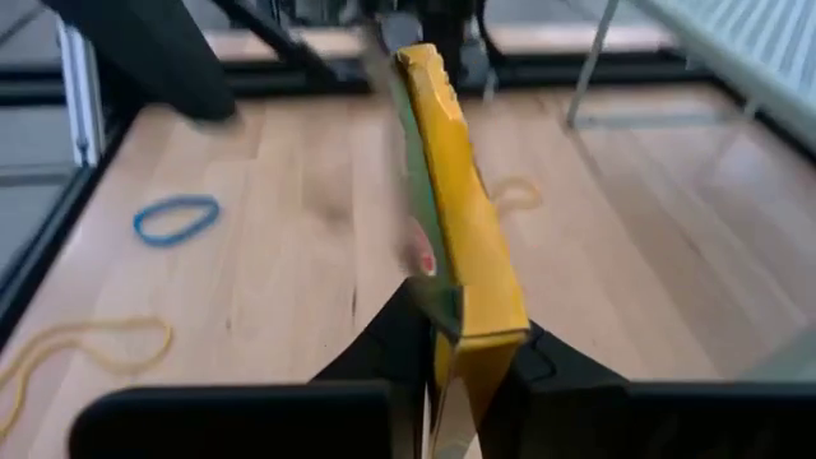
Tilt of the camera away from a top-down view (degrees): 42
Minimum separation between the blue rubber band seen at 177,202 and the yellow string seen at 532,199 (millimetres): 243
